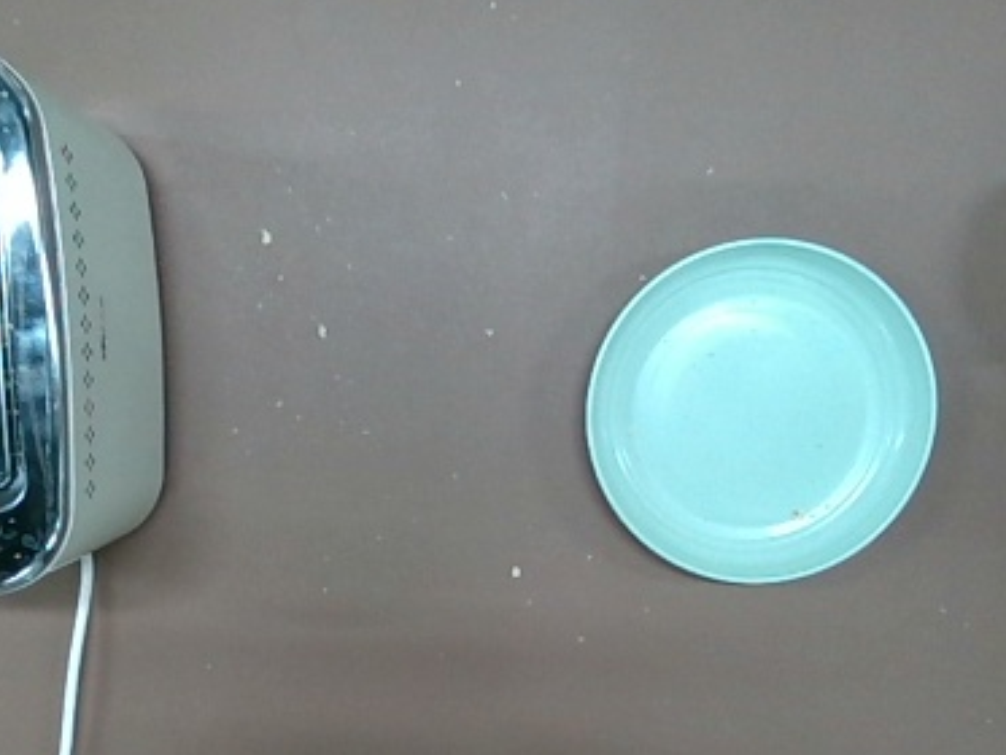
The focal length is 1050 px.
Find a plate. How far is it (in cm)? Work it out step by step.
Pixel: (761, 400)
Endpoints: (586, 409), (934, 409)
Size in the image = 934 - 586 = 348 px
True size ~ 19.7 cm
Depth = focal length * true size / size in the image = 1050 * 19.7 / 348 = 59.4 cm
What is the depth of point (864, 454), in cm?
60.6
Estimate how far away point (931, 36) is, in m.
0.588
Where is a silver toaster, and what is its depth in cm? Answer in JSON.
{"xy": [6, 225], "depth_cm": 45.3}
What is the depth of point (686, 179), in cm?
60.6
